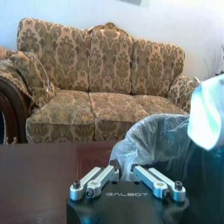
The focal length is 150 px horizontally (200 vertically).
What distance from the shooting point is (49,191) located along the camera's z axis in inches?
23.35

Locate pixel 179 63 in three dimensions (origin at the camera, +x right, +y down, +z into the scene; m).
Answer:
(0.881, -0.479, 1.983)

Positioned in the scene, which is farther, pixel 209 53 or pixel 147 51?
pixel 209 53

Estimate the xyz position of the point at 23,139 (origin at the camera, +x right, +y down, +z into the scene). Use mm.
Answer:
(-697, 160, 1183)

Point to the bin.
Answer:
[196, 172]

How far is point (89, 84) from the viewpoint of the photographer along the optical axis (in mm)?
1728

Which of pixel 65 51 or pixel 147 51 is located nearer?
pixel 65 51

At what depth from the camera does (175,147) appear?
0.949 feet

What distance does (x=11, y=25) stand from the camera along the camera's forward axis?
168.3 cm

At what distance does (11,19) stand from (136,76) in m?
1.483

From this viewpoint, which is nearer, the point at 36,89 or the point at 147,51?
the point at 36,89

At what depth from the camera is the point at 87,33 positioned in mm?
1712

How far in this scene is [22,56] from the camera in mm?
1206

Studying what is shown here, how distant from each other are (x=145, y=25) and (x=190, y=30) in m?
0.726

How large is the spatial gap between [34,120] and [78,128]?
32.8cm

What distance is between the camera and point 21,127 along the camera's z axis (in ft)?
3.808

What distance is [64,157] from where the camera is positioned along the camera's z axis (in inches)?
30.29

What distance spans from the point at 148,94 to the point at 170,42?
78.9cm
